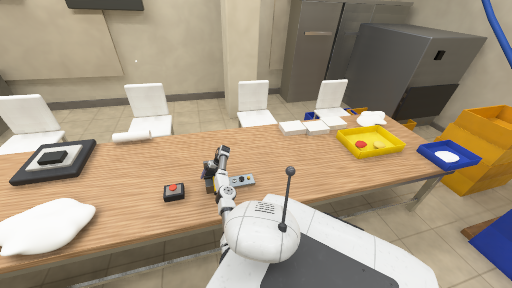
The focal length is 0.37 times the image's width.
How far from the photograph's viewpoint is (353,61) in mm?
4159

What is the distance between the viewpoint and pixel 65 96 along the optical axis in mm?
3695

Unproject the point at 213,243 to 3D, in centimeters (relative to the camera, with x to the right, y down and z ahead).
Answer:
(-40.4, 94.7, 192.6)

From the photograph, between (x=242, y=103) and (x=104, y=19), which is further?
(x=104, y=19)

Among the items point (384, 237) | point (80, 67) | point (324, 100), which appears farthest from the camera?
point (80, 67)

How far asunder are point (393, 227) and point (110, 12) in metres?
4.895

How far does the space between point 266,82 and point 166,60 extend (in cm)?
219.8

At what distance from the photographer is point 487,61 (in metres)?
3.130

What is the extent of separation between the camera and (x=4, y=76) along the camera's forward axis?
10.549 ft

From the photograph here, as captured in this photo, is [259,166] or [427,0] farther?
[427,0]

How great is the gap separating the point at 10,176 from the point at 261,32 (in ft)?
13.031

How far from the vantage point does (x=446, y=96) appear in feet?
11.514

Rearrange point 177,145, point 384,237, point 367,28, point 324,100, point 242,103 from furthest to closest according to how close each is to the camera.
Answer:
point 367,28 > point 324,100 > point 242,103 > point 384,237 > point 177,145

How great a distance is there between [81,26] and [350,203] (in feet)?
15.134

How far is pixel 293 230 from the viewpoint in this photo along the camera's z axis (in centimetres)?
43.3

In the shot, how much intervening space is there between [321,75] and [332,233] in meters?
4.247

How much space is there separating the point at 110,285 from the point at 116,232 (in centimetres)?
82.0

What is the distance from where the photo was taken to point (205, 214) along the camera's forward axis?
1.316 metres

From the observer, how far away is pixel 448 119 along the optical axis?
372.0 centimetres

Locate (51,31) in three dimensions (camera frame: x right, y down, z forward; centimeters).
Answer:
(-309.0, -170.0, 305.9)

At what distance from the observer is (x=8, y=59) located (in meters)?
3.110

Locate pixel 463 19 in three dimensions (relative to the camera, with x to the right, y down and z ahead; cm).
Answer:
(342.0, -205.2, 333.6)
